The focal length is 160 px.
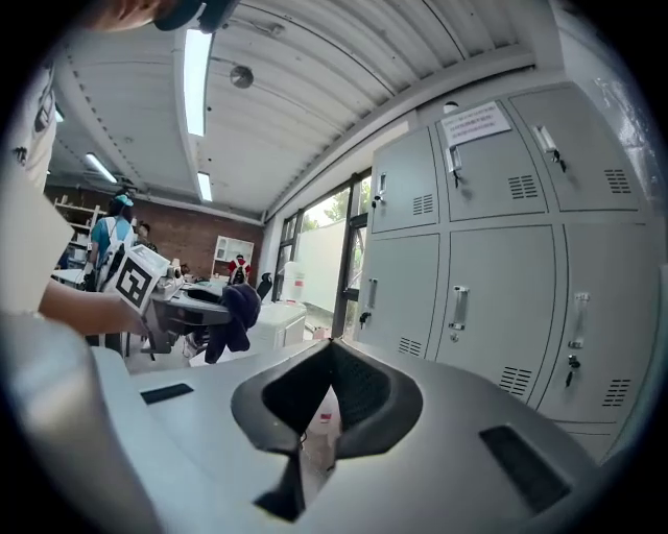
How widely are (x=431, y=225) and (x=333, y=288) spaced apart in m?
1.762

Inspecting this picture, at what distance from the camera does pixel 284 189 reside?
311.6 centimetres

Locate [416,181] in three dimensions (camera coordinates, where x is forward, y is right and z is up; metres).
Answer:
(0.480, 0.290, 0.287)

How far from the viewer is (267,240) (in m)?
4.121

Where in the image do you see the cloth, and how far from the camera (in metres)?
(234, 312), 0.222 metres

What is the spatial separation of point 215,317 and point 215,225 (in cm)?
486.2

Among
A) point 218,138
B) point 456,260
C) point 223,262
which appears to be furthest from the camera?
point 223,262

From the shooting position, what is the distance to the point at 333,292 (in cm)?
209.2

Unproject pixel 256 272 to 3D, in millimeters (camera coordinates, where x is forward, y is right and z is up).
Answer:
(4381, -2304, -264)

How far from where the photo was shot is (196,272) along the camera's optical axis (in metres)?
3.502

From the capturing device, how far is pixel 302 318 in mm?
942

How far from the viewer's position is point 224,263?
391.3 centimetres

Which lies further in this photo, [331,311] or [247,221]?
[247,221]

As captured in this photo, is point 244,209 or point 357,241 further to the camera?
point 244,209

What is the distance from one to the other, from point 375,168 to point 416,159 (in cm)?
21.5

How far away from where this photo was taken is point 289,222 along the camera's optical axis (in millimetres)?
3897

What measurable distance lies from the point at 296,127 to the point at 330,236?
153.0 cm

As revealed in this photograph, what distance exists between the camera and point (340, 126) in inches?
59.20
